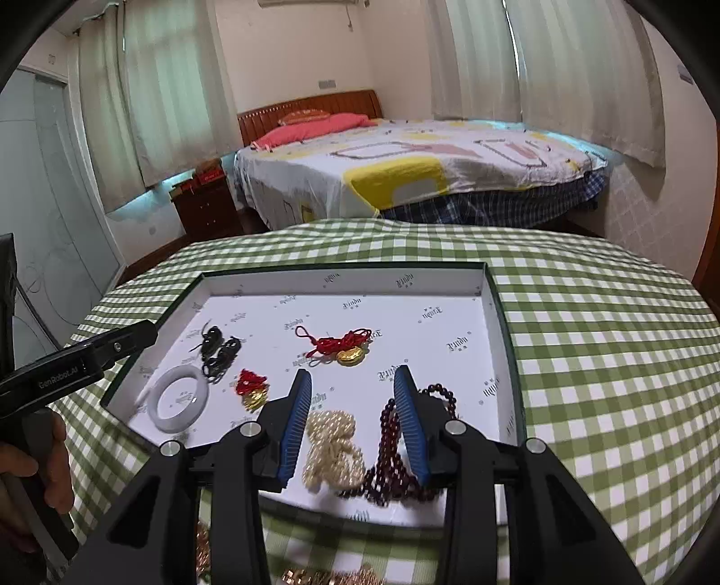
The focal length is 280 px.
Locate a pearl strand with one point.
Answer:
[333, 448]

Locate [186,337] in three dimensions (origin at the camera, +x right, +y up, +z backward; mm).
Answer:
(-187, -32, -273)

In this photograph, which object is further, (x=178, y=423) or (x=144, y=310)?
(x=144, y=310)

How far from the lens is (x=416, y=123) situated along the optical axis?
1625mm

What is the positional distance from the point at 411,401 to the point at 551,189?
0.97 m

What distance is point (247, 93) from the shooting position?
5.616 feet

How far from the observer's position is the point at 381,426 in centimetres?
15.7

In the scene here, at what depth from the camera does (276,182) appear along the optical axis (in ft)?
2.75

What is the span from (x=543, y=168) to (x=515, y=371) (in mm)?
889

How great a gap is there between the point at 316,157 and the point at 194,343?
58.0 centimetres

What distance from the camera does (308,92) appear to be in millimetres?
1943

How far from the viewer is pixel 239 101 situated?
1721 mm

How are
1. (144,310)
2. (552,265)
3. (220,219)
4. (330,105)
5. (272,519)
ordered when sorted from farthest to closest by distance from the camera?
(330,105), (220,219), (144,310), (552,265), (272,519)

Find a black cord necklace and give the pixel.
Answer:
[222,355]

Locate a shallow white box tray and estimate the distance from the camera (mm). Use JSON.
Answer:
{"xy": [491, 297], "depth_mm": 206}

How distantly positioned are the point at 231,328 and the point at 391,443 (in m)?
0.20

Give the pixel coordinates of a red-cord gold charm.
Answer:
(349, 347)

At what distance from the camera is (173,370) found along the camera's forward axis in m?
0.22

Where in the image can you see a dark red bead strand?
(394,455)

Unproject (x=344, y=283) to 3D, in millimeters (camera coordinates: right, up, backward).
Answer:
(-6, 25, -274)

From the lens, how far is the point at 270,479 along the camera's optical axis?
0.06m

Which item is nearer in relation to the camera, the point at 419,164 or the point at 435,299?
the point at 435,299

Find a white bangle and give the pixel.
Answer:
(178, 398)
